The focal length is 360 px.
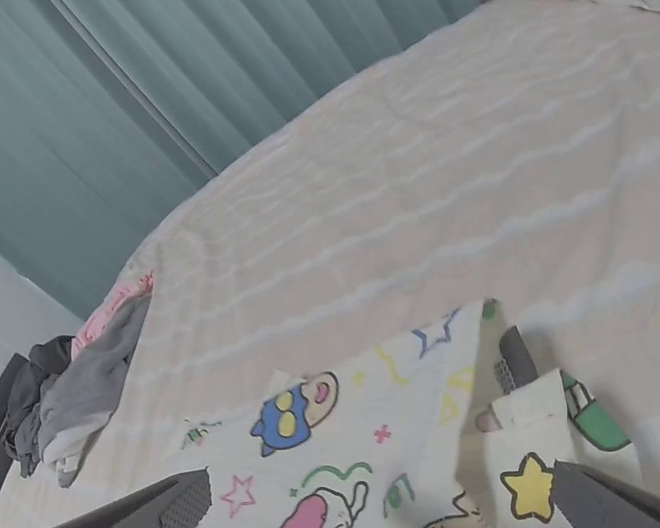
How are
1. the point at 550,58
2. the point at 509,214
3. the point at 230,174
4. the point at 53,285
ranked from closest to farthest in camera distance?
the point at 509,214 < the point at 550,58 < the point at 230,174 < the point at 53,285

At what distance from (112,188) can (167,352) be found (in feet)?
5.330

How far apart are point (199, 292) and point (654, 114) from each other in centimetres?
56.7

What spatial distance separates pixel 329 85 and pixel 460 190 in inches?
49.77

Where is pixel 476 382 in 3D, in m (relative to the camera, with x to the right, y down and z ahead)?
(0.053, 0.043, 0.121)

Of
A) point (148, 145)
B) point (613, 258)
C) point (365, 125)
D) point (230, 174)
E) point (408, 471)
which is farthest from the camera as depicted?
point (148, 145)

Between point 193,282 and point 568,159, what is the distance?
1.783ft

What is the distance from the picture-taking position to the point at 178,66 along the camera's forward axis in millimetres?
1353

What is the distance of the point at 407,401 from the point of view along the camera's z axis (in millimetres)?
140

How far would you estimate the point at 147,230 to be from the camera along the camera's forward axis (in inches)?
73.57

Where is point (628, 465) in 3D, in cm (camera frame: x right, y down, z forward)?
(9.5, 6.4, 8.3)

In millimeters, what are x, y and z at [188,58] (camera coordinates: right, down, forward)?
(-578, -823, 1332)

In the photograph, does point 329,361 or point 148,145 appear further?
point 148,145

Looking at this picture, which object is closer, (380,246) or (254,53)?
(380,246)

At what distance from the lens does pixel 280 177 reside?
28.19 inches

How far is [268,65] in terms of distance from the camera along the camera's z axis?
1344 millimetres

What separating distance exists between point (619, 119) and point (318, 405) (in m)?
0.299

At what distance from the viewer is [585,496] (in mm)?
62

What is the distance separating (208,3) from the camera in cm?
120.4

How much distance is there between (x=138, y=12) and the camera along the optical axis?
47.93 inches

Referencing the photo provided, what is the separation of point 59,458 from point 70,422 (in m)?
0.057

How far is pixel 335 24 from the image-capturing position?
4.054ft

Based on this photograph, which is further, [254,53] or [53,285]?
[53,285]
